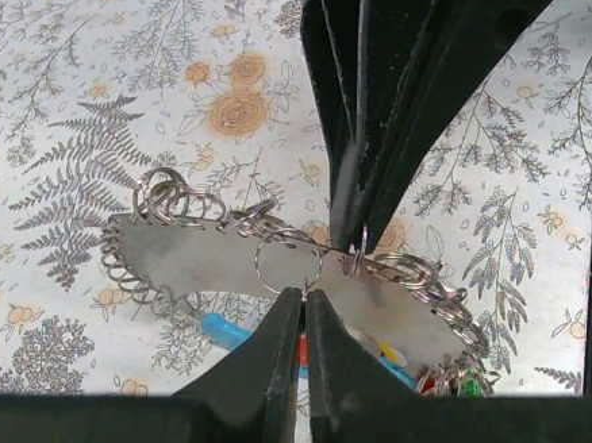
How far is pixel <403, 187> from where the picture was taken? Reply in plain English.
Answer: The estimated depth of pixel <403, 187> from the camera is 5.8 inches.
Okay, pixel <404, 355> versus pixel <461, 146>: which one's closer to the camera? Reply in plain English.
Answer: Comparing how far pixel <404, 355> and pixel <461, 146> are from the camera, the nearer is pixel <404, 355>.
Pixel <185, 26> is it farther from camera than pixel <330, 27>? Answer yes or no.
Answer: Yes
